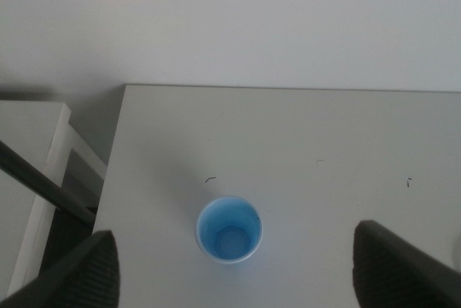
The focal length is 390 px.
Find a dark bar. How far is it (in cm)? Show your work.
Position in the image: (13, 167)
Edges: (13, 177), (26, 160)
Size in pixels = √((26 - 13)² + (177 - 160)²) = 21 px
Actual size ≈ 1.8 cm
Distance from the camera = focal length · actual size / size in pixels = 390 · 1.8 / 21 = 33.4 cm
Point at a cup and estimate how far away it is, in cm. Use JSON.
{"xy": [229, 230], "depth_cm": 48.6}
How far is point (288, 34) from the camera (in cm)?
48.2
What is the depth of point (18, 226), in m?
0.501
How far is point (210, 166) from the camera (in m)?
0.527
